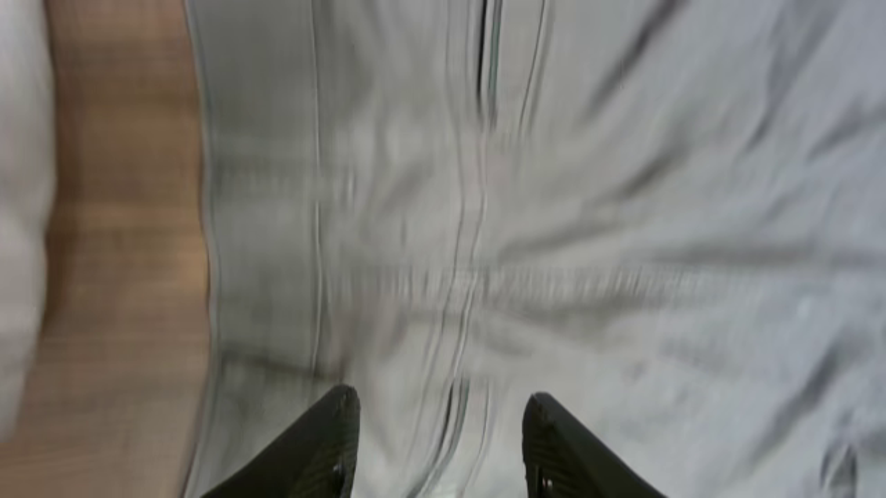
Q1. Teleop check — nudging the hand 3.7 inches forward, would it still be short of the cream garment seen at (25, 69)? (yes/no)
A1. No.

Q2. Gripper needs to go left or right to reach the cream garment seen at (25, 69)? Tell me briefly.
A2. Left, judging by the image.

Q3. Operator here: in the gripper camera, should I jog up or down to aim at the cream garment seen at (25, 69)? Tell me briefly.
A3. Should be up.

